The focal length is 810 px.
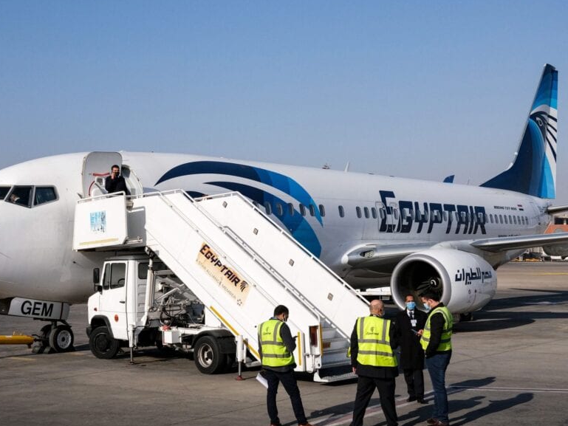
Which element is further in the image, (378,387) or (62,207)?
(62,207)

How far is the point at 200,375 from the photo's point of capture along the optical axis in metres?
13.9

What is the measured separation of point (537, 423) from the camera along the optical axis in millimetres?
9692

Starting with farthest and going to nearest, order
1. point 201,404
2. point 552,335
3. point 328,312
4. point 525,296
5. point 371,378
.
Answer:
1. point 525,296
2. point 552,335
3. point 328,312
4. point 201,404
5. point 371,378

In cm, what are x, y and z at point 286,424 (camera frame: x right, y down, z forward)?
(4, 256, 983)

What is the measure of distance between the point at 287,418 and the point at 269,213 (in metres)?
9.65

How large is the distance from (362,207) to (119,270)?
872 centimetres

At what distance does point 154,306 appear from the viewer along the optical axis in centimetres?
1535

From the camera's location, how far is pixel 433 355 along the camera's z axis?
31.6ft

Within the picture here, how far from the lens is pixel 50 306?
1636 centimetres

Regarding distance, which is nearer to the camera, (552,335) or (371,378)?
(371,378)

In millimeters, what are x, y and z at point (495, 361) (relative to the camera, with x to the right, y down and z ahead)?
(3952, 2769, 15164)

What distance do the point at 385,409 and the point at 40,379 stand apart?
676cm

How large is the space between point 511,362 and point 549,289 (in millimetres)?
25677

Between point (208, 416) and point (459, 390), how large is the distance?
13.0ft

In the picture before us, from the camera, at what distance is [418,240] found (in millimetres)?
24876

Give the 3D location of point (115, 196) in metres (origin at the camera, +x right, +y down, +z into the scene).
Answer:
(-3.13, -0.30, 15.14)

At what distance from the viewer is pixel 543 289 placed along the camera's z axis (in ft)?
130

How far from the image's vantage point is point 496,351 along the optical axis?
16540 millimetres

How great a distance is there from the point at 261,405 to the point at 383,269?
11409 millimetres

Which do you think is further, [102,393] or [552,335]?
[552,335]

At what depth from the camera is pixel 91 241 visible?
51.0 feet

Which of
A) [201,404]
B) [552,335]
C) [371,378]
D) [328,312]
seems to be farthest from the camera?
[552,335]
